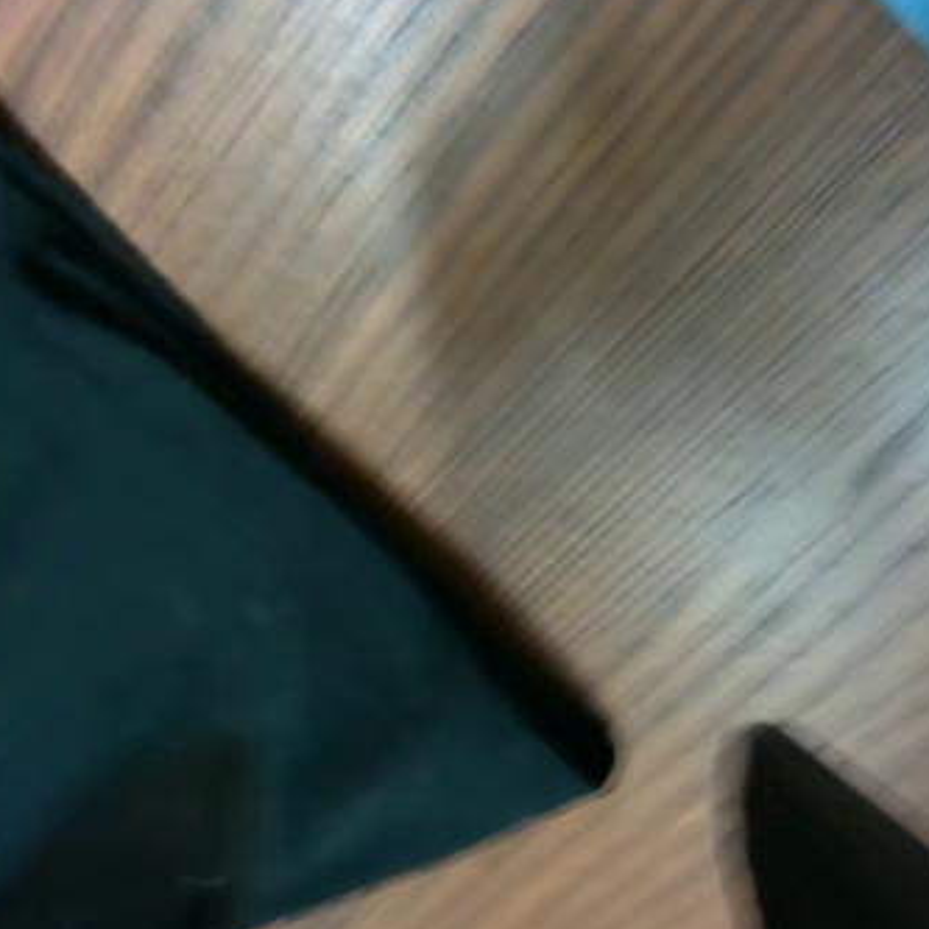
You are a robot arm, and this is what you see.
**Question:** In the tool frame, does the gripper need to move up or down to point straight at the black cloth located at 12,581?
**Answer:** down

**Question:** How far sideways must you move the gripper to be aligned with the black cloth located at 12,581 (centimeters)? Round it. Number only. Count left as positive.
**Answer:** 11

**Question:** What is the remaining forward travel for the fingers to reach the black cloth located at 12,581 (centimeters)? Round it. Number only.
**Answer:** 10

